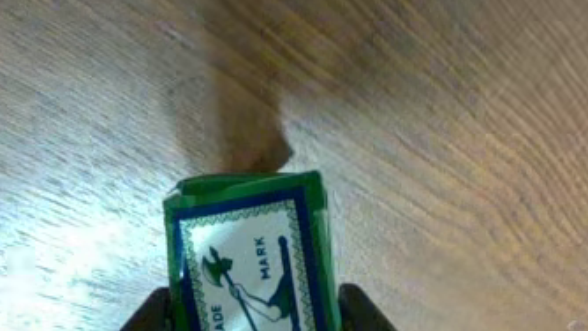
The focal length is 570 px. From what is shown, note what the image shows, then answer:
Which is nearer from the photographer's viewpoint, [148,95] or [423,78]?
[148,95]

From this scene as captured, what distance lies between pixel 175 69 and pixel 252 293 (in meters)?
0.077

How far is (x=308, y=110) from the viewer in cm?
17.0

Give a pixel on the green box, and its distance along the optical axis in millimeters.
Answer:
[247,275], 88 millimeters

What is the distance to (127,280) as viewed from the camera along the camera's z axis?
0.628 ft

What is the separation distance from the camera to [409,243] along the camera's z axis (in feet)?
0.745

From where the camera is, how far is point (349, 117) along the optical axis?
0.176 meters

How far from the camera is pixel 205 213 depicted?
8.9 cm

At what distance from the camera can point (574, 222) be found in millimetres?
256

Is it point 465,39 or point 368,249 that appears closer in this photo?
point 465,39

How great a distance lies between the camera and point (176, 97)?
152mm

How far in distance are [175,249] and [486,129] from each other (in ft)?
0.462

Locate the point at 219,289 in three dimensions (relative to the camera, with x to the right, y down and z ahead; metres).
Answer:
(-0.012, 0.019, 0.089)

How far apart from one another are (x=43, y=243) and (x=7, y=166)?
0.031 m

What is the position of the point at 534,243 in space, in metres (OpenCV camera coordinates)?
(0.104, 0.033, 0.257)

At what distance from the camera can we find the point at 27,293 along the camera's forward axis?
180 millimetres

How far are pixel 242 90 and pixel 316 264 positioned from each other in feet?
0.262

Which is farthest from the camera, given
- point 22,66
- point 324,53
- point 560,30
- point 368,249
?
point 368,249
